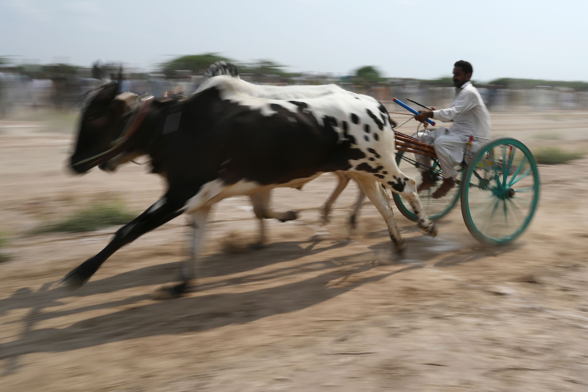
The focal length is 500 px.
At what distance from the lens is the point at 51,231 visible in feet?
19.3

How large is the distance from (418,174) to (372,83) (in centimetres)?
2185

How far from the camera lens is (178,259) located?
16.7 feet

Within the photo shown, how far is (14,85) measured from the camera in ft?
58.6

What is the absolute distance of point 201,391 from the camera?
9.09 feet

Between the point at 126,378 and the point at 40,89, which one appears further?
the point at 40,89

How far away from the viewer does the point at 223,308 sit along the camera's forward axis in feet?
12.8

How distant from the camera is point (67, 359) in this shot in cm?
312

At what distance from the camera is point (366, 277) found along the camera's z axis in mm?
4590

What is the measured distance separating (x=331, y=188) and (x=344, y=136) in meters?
4.14

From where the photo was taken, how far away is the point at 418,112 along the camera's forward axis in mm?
5332

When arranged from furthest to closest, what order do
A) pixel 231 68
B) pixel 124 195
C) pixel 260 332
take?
pixel 124 195, pixel 231 68, pixel 260 332

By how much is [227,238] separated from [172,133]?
6.00 feet

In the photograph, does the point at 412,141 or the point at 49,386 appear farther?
the point at 412,141

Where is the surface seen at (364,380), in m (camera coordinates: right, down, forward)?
(0.40, 1.05, 2.87)

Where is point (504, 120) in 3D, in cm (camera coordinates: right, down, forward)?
(982, -352, 2352)

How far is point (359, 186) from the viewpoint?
5.30 meters

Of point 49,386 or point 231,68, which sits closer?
point 49,386

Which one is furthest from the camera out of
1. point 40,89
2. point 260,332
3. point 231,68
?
point 40,89

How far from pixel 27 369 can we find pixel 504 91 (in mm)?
32106

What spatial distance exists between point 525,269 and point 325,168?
2.14 metres

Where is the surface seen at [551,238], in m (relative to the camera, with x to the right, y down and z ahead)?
(2.92, 0.48, 5.72)

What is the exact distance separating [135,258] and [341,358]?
2771 mm
